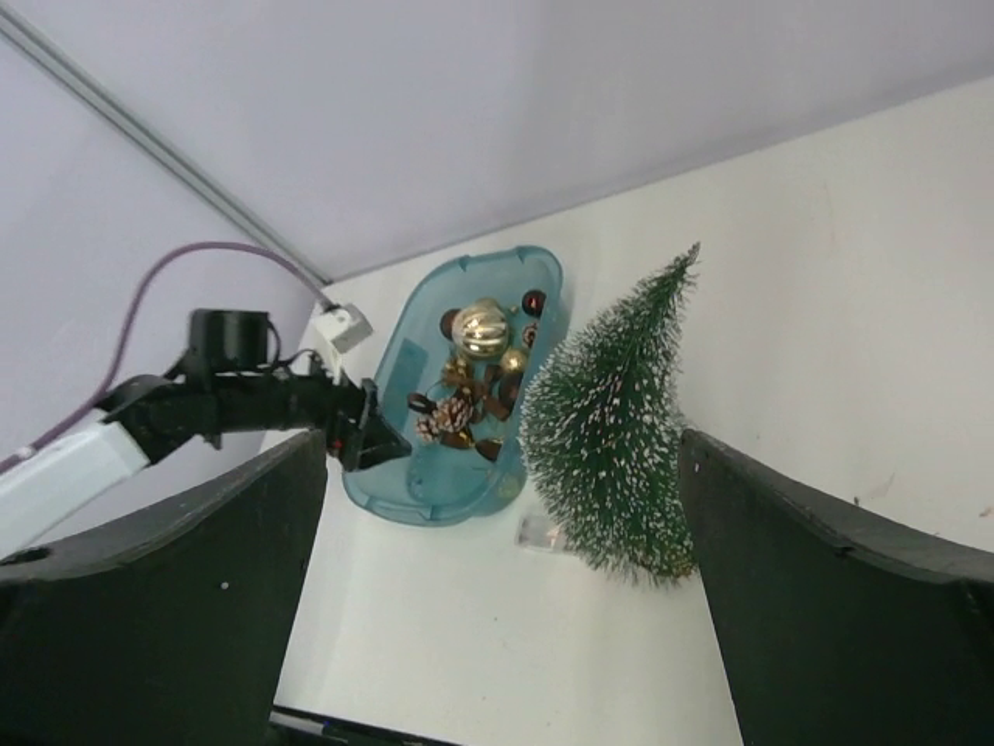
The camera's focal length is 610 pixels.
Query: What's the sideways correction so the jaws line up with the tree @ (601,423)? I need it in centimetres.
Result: Right 4.7cm
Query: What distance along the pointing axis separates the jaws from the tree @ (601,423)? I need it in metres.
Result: Approx. 0.082m
